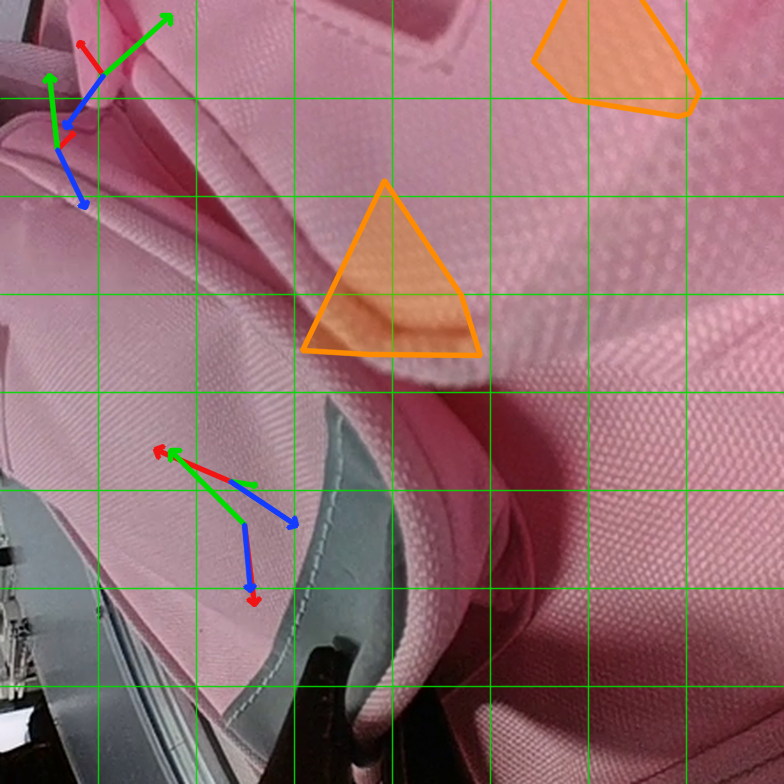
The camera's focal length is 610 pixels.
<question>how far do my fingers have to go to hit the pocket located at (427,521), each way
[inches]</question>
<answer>Head 0.1 in right, 1.6 in up and 0.3 in back.</answer>
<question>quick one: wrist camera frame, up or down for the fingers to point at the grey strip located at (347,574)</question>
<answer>Shift up.</answer>
